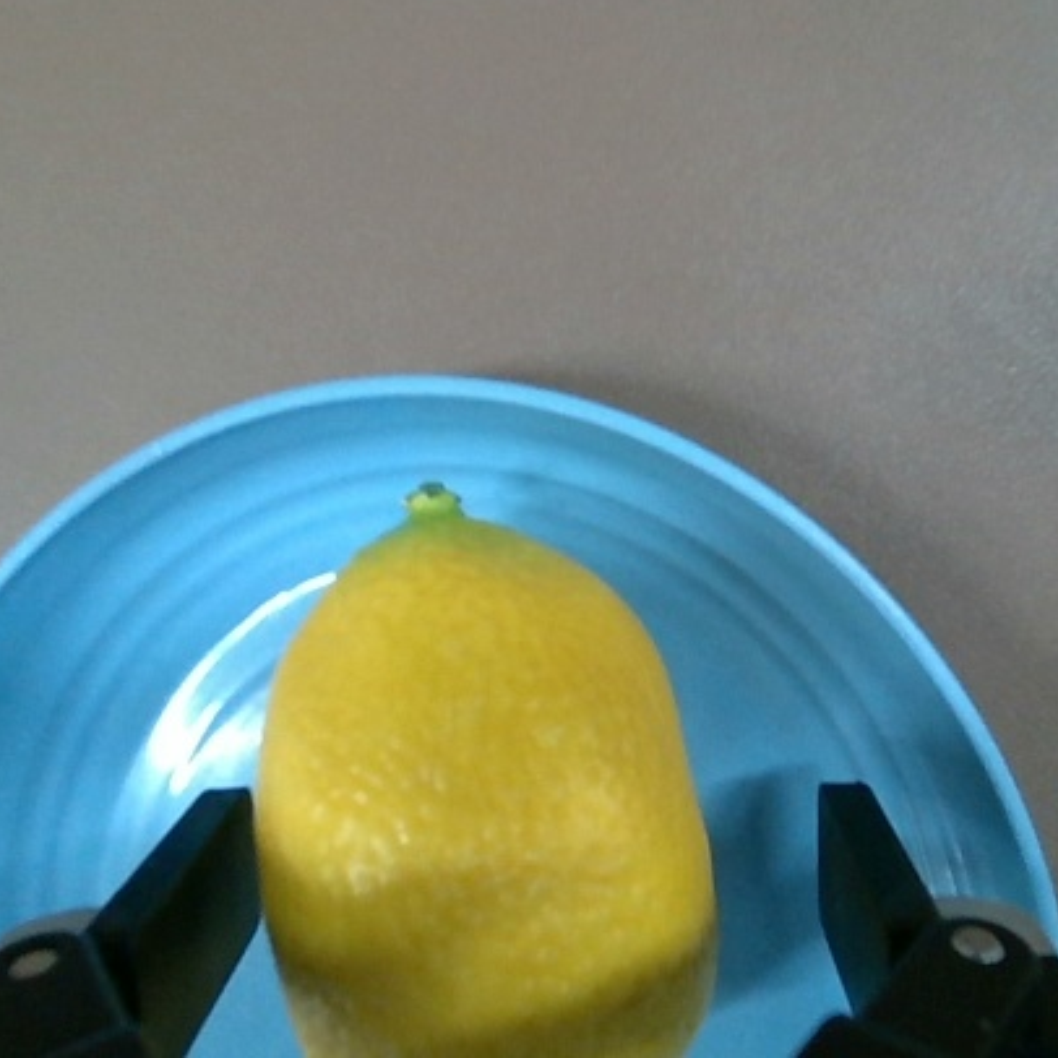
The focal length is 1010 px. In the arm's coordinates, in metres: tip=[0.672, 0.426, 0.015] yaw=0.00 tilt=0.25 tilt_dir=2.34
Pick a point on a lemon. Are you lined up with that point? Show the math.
Lemon: pixel (486, 876)
Where the gripper would land: (539, 803)
Offset right in the picture ≈ 0.006 m (measured parallel to the ground, though from here the point appears left of the landing spot)
Offset up in the picture ≈ 0.007 m (measured parallel to the ground, though from here the point appears below the landing spot)
Picture right, in the arm's axes = (cos(yaw), sin(yaw)) = (cos(0.00), sin(0.00)) = (1.000, 0.000)
Picture up, in the arm's axes = (-sin(yaw), cos(yaw)) = (0.000, 1.000)
Move = offset right × picture right + offset up × picture up = 0.006 × (1.000, 0.000) + 0.007 × (0.000, 1.000) = (0.006, 0.007) m
Goal = tip + move = (0.672, 0.426) + (0.006, 0.007) = (0.678, 0.433) m
Distance to move = √(0.006² + 0.007²) = 0.009 m
Lined up (within 0.02 m)? 0.009 < 0.02, so yes
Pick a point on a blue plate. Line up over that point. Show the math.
Blue plate: pixel (92, 691)
Where the gripper would land: (539, 803)
Offset right in the picture ≈ -0.076 m
Offset up in the picture ≈ 0.019 m
Picture right, in the arm's axes = (cos(yaw), sin(yaw)) = (cos(0.00), sin(0.00)) = (1.000, 0.000)
Picture up, in the arm's axes = (-sin(yaw), cos(yaw)) = (0.000, 1.000)
Move = offset right × picture right + offset up × picture up = -0.076 × (1.000, 0.000) + 0.019 × (0.000, 1.000) = (-0.076, 0.019) m
Goal = tip + move = (0.672, 0.426) + (-0.076, 0.019) = (0.596, 0.445) m
Distance to move = √((-0.076)² + 0.019²) = 0.078 m
Lined up before the move (within 0.02 m)? 0.078 ≥ 0.02, so no
